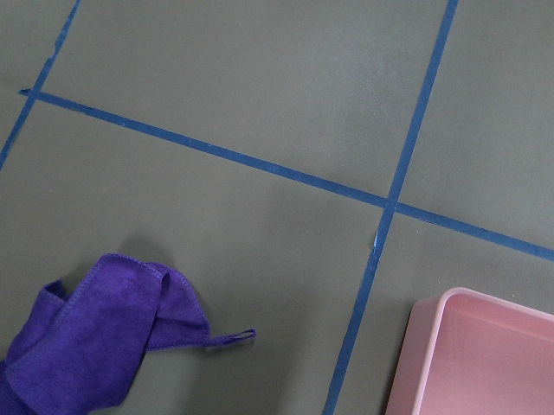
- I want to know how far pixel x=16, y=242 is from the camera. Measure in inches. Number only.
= 16.2
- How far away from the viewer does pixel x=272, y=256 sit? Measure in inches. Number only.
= 15.4
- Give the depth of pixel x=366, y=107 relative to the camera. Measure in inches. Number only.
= 16.4
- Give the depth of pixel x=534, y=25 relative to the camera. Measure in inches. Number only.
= 16.6
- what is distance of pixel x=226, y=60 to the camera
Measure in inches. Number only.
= 17.2
